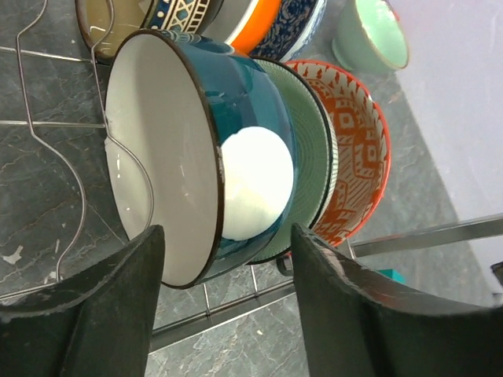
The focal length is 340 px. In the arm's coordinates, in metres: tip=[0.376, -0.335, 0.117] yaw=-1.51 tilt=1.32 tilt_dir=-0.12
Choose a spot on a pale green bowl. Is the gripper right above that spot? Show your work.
Pale green bowl: at (370, 45)
Spot straight below the gripper: (226, 231)
Error right in the image ≈ 0.238 m
Error up in the image ≈ 0.275 m
Image right, in the arm's axes = (cos(yaw), sin(yaw)) = (cos(-1.51), sin(-1.51)) = (0.061, -0.998)
Image up, in the arm's axes = (-sin(yaw), cos(yaw)) = (0.998, 0.061)
Move = error right · image right + error up · image up = 0.238 · (0.061, -0.998) + 0.275 · (0.998, 0.061) = (0.289, -0.221) m
Goal = tip + move = (0.376, -0.335) + (0.289, -0.221) = (0.665, -0.556) m
Length of the move = √(0.289² + (-0.221)²) = 0.364 m
Lined up (within 0.02 m)? 0.364 ≥ 0.02, so no
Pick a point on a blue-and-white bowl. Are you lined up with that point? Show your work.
Blue-and-white bowl: at (288, 35)
Spot straight below the gripper: (226, 231)
Error right in the image ≈ 0.042 m
Error up in the image ≈ 0.131 m
Image right, in the arm's axes = (cos(yaw), sin(yaw)) = (cos(-1.51), sin(-1.51)) = (0.061, -0.998)
Image up, in the arm's axes = (-sin(yaw), cos(yaw)) = (0.998, 0.061)
Move = error right · image right + error up · image up = 0.042 · (0.061, -0.998) + 0.131 · (0.998, 0.061) = (0.133, -0.034) m
Goal = tip + move = (0.376, -0.335) + (0.133, -0.034) = (0.509, -0.369) m
Length of the move = √(0.133² + (-0.034)²) = 0.137 m
Lined up (within 0.02 m)? 0.137 ≥ 0.02, so no
